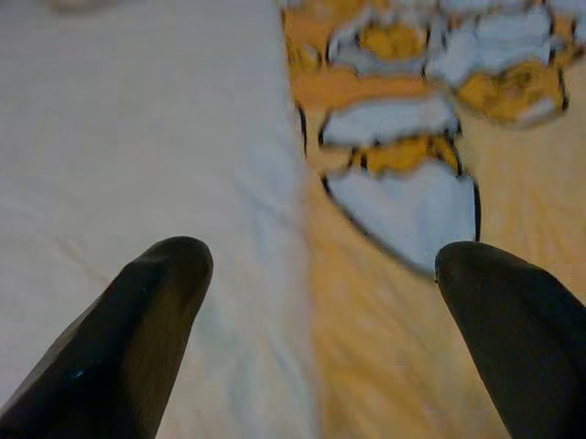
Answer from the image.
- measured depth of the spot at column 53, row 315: 28.7 cm.
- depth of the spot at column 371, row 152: 33.9 cm.
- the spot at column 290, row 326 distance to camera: 25.6 cm.
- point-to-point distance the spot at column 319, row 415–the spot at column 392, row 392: 4.3 cm.
